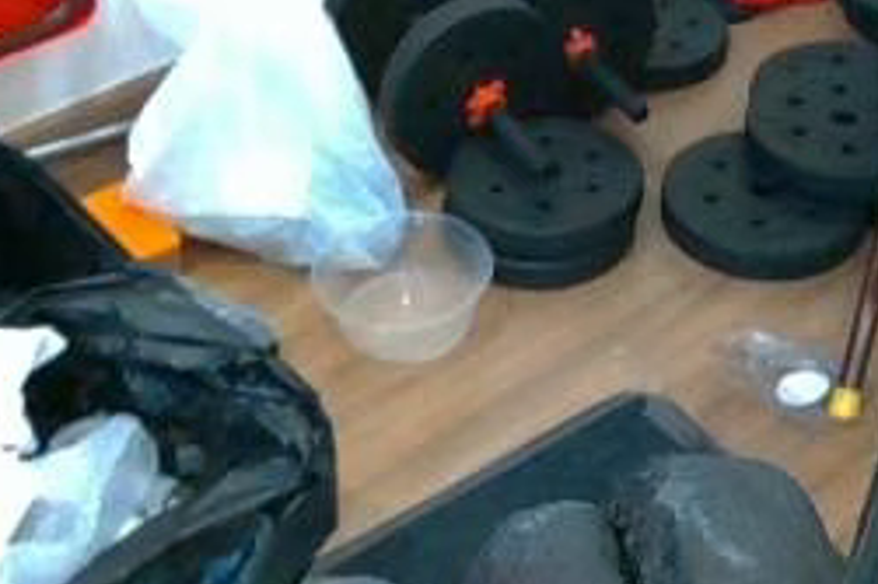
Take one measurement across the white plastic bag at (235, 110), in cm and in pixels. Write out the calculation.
Physical size: about 22.6 cm
Endpoints: (131, 141), (352, 76)
Size in pixels = sqrt((352 - 131)^2 + (141 - 76)^2) = 230 px
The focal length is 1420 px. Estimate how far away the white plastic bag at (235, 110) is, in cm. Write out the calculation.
Depth = focal length * physical size / size in pixels = 1420 * 22.6 / 230 = 139.5 cm
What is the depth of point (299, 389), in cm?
101.6
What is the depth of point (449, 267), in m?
1.40
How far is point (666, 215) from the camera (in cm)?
146.5
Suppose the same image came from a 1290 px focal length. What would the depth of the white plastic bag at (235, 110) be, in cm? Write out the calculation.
Depth = focal length * physical size / size in pixels = 1290 * 22.6 / 230 = 126.8 cm
